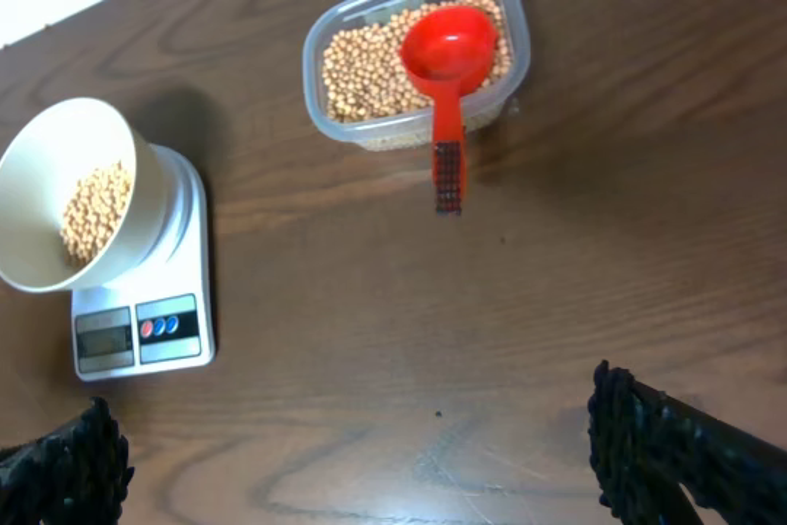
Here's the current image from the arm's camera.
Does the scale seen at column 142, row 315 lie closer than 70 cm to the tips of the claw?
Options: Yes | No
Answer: Yes
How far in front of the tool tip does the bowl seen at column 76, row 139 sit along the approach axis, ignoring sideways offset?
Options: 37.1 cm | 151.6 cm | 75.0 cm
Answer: 37.1 cm
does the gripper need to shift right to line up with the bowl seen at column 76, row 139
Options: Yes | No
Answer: No
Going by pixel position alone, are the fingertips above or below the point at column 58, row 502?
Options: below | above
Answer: above
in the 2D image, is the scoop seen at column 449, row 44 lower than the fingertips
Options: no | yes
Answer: no
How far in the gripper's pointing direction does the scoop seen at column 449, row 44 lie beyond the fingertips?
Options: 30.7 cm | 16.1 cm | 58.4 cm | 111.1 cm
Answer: 30.7 cm
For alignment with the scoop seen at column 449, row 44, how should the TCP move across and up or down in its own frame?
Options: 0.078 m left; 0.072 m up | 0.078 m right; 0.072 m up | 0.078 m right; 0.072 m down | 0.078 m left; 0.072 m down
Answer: 0.078 m right; 0.072 m up
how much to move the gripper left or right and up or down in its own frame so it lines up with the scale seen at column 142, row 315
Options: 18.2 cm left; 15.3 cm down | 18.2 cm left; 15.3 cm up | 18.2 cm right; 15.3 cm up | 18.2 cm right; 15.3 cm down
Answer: 18.2 cm left; 15.3 cm down
